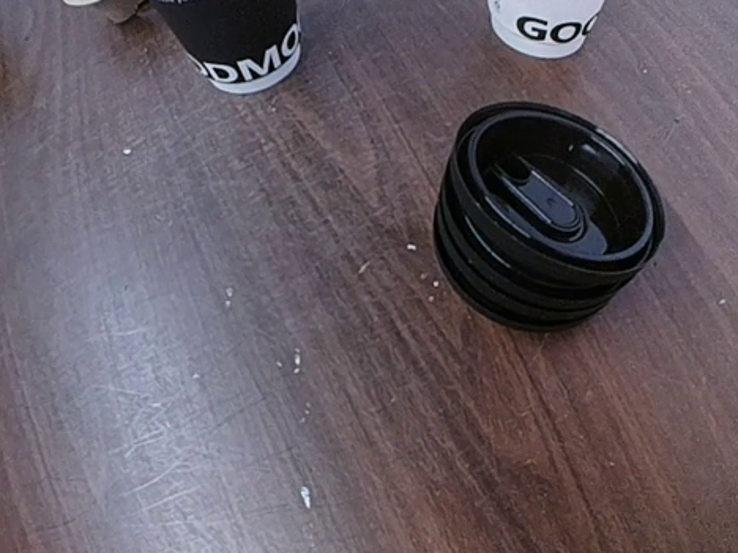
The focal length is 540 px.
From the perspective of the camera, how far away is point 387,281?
0.250 m

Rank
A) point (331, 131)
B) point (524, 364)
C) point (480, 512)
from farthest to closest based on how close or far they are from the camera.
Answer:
point (331, 131)
point (524, 364)
point (480, 512)

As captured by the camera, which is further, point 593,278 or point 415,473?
point 415,473

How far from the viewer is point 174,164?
287 mm

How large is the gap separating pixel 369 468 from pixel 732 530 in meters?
0.177

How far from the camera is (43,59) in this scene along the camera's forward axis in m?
0.344

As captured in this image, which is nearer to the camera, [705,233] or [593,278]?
[593,278]

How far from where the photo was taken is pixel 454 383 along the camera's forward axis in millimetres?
230

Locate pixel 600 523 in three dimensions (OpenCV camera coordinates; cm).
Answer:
(10.2, 10.6, 20.1)

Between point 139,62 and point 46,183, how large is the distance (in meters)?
0.104

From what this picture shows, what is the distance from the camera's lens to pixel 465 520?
20.8cm

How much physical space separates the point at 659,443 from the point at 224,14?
28.7 cm

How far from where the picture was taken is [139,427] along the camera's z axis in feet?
0.766

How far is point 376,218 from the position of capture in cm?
26.3

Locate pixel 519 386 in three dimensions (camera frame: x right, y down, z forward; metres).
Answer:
(0.067, 0.048, 0.227)

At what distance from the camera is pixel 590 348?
0.755ft

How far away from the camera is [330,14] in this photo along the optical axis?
1.055 ft

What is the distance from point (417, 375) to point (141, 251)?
0.158m

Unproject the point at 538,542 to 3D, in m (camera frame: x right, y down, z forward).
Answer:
(0.074, 0.112, 0.201)

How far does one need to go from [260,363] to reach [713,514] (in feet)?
0.741

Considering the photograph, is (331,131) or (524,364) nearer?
(524,364)

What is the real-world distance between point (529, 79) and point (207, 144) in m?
0.188

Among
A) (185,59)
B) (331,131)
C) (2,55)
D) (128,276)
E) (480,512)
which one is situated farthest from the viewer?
(2,55)
